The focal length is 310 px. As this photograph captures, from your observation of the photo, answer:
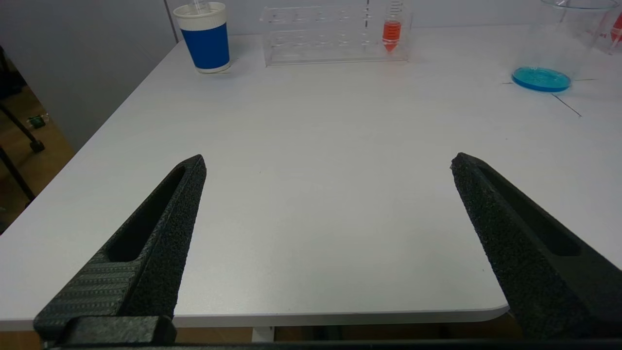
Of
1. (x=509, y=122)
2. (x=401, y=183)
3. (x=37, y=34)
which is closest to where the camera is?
(x=401, y=183)

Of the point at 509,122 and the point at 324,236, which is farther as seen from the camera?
the point at 509,122

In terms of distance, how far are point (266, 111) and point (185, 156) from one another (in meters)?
0.124

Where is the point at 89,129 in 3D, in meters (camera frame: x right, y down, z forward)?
(-0.643, -0.128, 0.914)

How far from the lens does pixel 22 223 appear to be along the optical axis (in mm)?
293

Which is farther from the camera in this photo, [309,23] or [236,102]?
[309,23]

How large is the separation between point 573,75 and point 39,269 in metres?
0.631

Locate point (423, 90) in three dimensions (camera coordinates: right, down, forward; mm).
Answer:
(164, -116, 444)

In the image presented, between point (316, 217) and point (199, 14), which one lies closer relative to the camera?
point (316, 217)

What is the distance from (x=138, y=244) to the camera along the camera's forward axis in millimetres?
83

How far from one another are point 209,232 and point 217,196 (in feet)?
0.146

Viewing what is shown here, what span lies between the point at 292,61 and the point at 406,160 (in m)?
0.306

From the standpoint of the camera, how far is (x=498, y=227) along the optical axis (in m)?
0.092

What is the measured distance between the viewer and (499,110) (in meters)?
0.395

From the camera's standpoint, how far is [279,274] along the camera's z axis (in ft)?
0.789

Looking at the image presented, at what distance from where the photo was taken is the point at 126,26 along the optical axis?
691 mm

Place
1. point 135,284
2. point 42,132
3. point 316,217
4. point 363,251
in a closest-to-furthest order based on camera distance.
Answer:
point 135,284
point 363,251
point 316,217
point 42,132

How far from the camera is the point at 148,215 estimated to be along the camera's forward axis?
0.089 m

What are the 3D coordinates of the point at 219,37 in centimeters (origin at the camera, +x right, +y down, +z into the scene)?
(-13.8, -21.2, 48.9)

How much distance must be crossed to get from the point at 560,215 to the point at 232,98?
40.3 centimetres

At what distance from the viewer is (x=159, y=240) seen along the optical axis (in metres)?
0.081

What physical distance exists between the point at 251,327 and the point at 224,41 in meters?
0.436

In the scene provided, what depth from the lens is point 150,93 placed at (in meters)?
0.481
